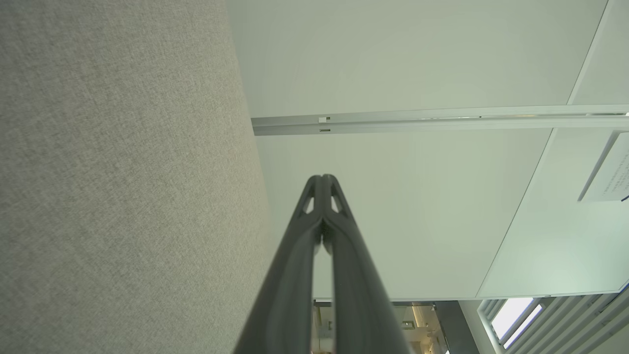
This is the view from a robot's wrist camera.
Comparing the point at (x=102, y=162) with the point at (x=414, y=266), the nearer to the camera is the point at (x=102, y=162).
The estimated distance from the point at (x=102, y=162) to the point at (x=325, y=21) is 62.6 cm.
For the point at (x=205, y=18) versus the point at (x=325, y=21), the deeper object is the point at (x=325, y=21).
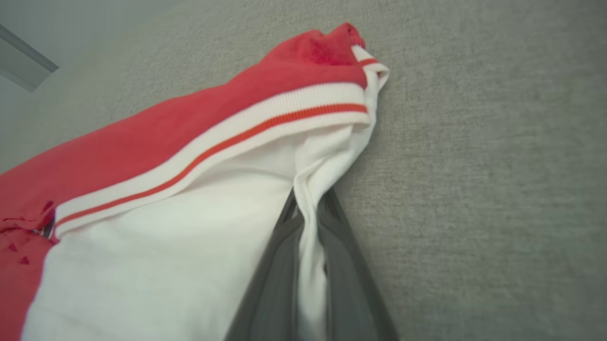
Comparing the point at (x=503, y=194) with the point at (x=124, y=80), the nearer to the camera is the point at (x=503, y=194).
The estimated distance from the point at (x=503, y=194) to the point at (x=506, y=99) is 3.8 cm.
For the point at (x=506, y=99) versus the point at (x=70, y=46), the deeper object is the point at (x=70, y=46).
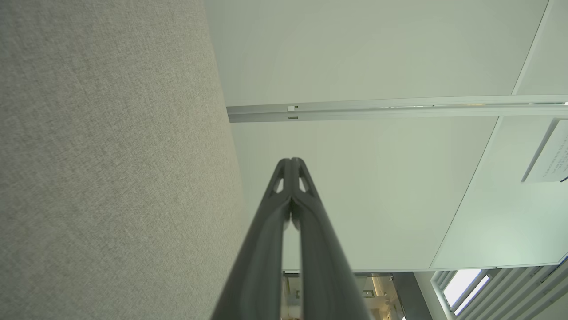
Comparing the point at (x=480, y=250) with the point at (x=122, y=101), the nearer to the camera is the point at (x=122, y=101).
The estimated distance from the point at (x=75, y=102) to the point at (x=159, y=26) is 12.8 cm.
For the point at (x=121, y=30) versus the point at (x=234, y=168), the deeper object is the point at (x=234, y=168).
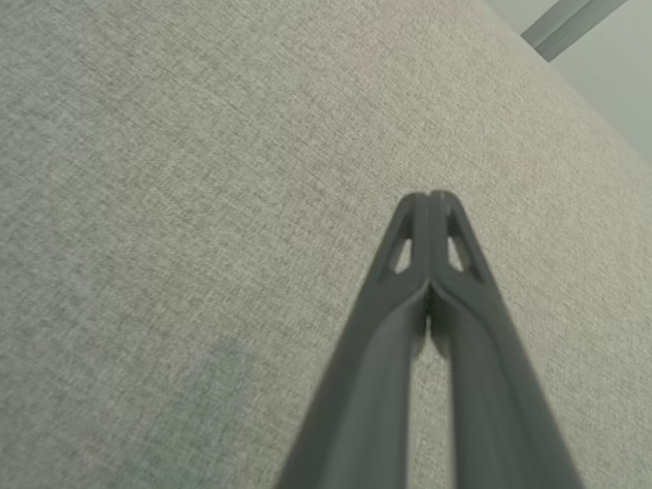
Comparing the point at (x=44, y=476) with the point at (x=336, y=17), the nearer to the camera is the point at (x=44, y=476).
The estimated distance from the point at (x=126, y=49) to the point at (x=624, y=406) is 25.7 cm.
For the point at (x=577, y=34) versus the point at (x=126, y=49), the deeper object is the point at (x=577, y=34).
